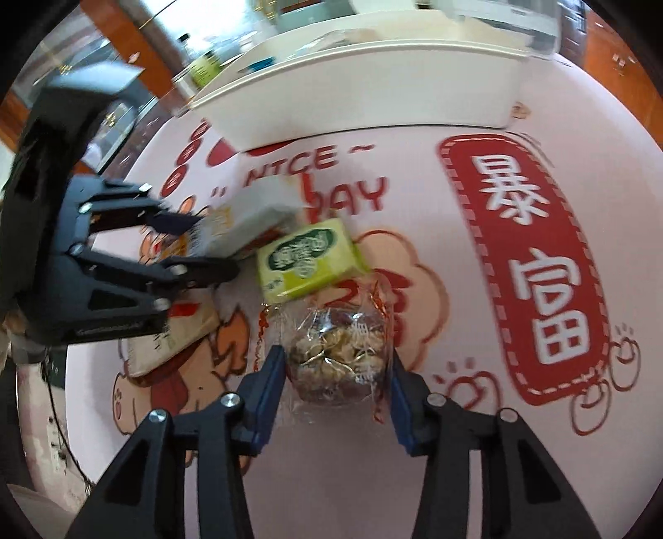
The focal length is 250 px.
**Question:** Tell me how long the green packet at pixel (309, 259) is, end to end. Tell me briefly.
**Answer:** 6.2 centimeters or so.

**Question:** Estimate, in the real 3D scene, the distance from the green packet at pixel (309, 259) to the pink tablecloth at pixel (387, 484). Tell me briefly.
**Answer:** 13.6 centimeters

